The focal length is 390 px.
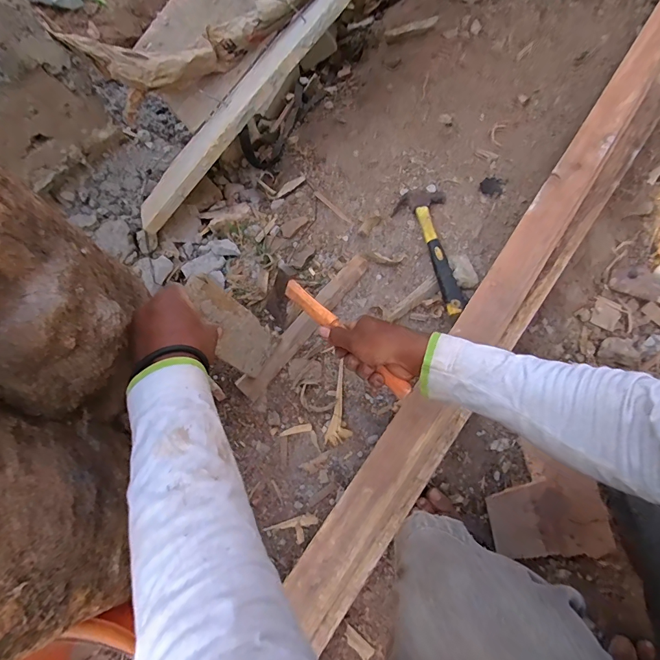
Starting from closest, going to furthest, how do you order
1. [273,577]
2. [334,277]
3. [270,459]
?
[273,577]
[270,459]
[334,277]

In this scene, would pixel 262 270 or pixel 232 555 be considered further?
pixel 262 270

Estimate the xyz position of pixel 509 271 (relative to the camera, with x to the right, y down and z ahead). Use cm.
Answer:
(27.7, -8.9, 60.4)

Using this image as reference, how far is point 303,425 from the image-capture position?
0.640 m

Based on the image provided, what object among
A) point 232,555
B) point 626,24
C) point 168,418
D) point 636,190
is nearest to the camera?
point 232,555

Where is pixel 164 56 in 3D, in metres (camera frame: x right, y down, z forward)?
(-0.278, -0.459, 0.658)

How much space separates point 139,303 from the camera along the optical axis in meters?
0.485

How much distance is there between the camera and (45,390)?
1.016 ft

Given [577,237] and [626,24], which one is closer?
[577,237]

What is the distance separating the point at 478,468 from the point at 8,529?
0.626m

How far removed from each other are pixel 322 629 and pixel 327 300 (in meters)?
0.474

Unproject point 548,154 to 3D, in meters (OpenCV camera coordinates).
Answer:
(0.446, -0.358, 0.800)

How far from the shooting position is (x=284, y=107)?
959 millimetres

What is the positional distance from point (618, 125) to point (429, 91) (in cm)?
37.2

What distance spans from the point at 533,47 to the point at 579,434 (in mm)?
922

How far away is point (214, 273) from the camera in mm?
702

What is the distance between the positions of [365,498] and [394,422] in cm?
10.7

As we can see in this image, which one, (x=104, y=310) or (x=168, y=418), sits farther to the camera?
(x=104, y=310)

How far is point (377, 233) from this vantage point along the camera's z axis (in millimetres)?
740

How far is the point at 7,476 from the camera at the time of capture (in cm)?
25.9

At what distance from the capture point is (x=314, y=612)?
0.482 meters

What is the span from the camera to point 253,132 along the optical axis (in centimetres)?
85.7

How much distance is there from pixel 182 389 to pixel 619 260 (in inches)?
32.57
